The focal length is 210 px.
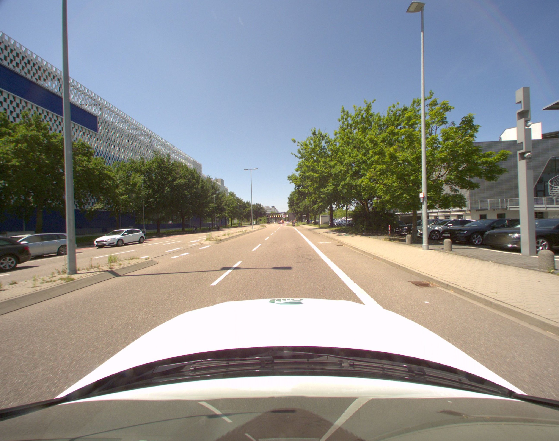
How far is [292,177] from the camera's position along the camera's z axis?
113ft

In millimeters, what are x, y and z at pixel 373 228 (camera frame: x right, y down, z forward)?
(8698, 887, 20175)

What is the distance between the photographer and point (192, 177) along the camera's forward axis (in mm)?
49440

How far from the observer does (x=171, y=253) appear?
10.2 metres

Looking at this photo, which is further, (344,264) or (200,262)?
(200,262)

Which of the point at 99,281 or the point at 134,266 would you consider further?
the point at 134,266

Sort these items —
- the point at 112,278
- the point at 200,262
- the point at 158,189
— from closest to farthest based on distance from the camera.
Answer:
the point at 112,278 < the point at 200,262 < the point at 158,189

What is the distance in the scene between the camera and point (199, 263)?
7.77 meters

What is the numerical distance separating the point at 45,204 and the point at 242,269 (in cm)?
2817

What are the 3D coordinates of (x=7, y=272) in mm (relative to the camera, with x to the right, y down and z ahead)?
(-10050, 1936, 7625)

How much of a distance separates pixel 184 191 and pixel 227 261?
37.7 metres

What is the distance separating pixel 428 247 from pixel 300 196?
23.6 metres

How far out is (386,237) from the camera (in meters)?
15.5

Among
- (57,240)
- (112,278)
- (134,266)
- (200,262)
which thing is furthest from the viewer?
(57,240)

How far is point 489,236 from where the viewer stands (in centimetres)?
918

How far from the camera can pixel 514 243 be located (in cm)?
828

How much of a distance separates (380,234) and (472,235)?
801 cm

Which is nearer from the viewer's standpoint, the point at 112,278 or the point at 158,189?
the point at 112,278

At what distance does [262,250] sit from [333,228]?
21932mm

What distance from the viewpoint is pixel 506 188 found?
28.9m

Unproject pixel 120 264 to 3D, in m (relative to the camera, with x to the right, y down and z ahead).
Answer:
(-5.31, 1.45, 6.80)

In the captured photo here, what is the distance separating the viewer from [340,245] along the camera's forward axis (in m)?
12.7

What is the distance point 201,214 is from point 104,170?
33786mm
